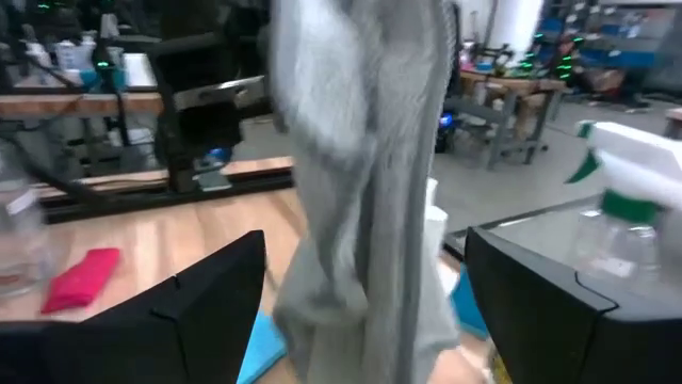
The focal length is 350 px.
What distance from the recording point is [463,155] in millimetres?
3679

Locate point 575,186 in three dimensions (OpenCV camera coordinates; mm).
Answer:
(2116, -21, 3076)

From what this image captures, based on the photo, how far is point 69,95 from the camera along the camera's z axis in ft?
4.519

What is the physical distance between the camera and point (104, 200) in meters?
0.594

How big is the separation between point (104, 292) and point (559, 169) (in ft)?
12.892

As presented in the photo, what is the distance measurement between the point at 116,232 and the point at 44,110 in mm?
1135

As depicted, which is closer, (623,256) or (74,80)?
(623,256)

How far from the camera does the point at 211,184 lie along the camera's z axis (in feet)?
2.276

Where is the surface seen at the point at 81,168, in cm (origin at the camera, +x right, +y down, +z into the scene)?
(-180.5, -14.3, 240.6)

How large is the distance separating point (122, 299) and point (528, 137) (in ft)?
12.817

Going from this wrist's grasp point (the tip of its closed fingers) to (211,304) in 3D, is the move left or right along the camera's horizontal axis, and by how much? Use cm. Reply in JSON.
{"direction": "left", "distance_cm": 3.7}

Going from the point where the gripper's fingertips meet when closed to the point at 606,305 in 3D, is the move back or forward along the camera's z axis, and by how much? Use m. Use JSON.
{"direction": "back", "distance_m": 0.048}

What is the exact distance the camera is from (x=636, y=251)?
0.769 feet

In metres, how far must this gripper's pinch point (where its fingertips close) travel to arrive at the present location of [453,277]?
0.451

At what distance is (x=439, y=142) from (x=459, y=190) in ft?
3.135

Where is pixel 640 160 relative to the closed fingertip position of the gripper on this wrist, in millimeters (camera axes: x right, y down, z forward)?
(187, -37, 115)

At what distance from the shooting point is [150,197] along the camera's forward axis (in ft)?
2.078

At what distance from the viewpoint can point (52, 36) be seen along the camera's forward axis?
1574 millimetres

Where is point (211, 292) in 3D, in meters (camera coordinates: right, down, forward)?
(-0.026, 0.021, 0.070)

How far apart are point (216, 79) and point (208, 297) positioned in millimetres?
158

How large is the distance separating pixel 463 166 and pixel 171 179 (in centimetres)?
313.0

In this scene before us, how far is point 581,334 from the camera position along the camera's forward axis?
2.42 inches

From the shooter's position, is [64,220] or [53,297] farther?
[64,220]

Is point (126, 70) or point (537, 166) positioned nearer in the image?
point (126, 70)

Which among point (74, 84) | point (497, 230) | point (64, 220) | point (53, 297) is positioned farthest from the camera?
point (497, 230)

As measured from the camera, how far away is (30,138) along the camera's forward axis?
1346 mm

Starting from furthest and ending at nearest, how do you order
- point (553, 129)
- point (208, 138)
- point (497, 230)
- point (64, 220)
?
point (553, 129), point (497, 230), point (64, 220), point (208, 138)
